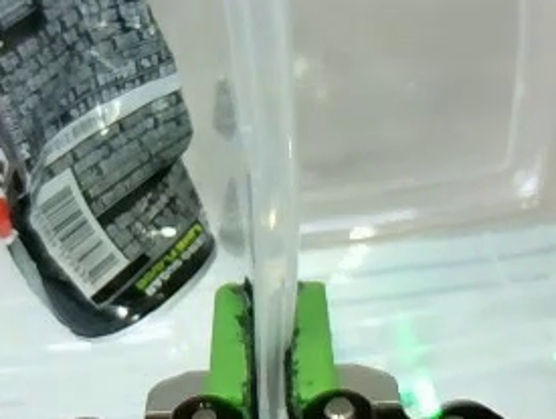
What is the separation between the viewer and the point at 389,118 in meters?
0.374

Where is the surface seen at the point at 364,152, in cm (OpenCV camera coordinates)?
(4.6, -3.0, 38.3)

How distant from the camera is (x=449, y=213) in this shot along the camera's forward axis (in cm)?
41.2

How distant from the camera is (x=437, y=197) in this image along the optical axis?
405 mm

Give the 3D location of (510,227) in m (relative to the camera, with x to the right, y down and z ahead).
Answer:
(0.139, 0.012, 0.424)

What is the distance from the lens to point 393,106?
0.370 meters

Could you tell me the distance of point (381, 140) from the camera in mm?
380

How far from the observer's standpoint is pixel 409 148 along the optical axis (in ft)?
1.265

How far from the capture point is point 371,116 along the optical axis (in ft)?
1.219

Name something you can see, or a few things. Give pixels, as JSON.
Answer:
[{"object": "dented black-and-green can", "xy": [81, 120]}]

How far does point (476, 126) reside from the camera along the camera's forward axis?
0.383 metres
